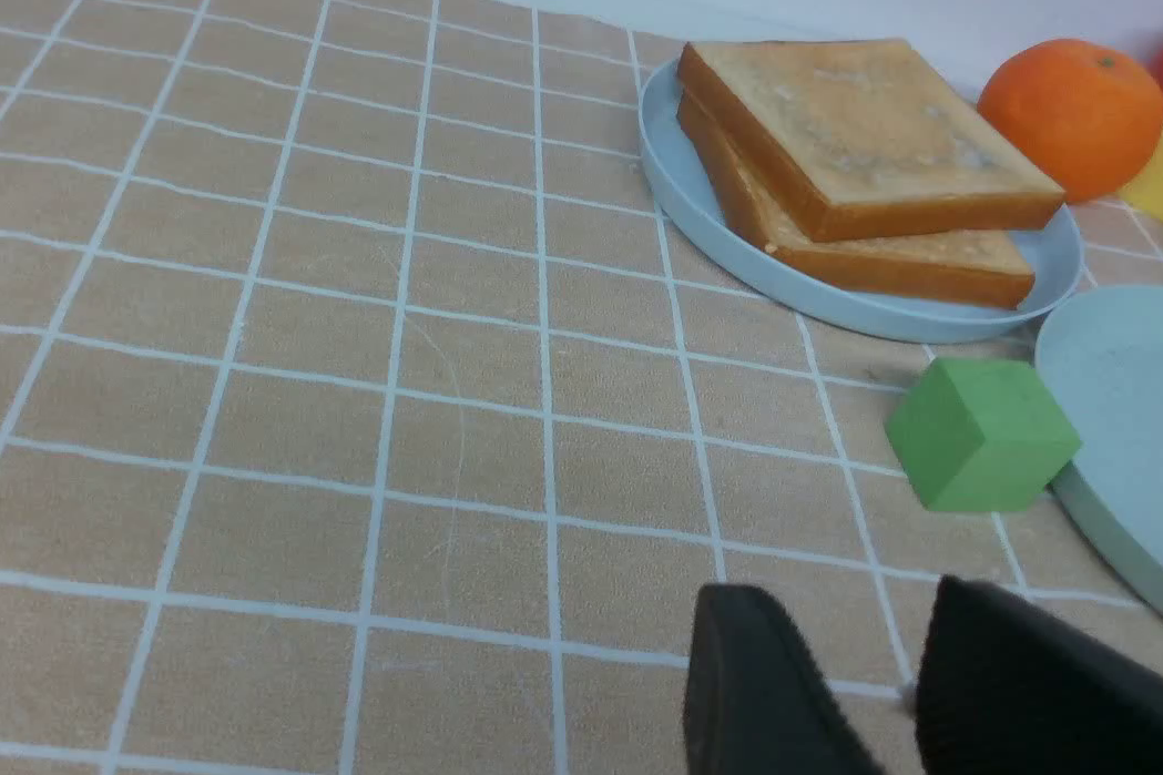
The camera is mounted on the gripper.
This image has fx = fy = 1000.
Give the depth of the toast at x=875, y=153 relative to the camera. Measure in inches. 14.9 in or so.
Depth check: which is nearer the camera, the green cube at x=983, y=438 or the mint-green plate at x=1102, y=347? Going with the green cube.
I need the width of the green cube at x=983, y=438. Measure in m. I'd say 0.048 m.
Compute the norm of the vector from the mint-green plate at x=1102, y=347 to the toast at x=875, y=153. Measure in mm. Roughly 113 mm in a straight line.
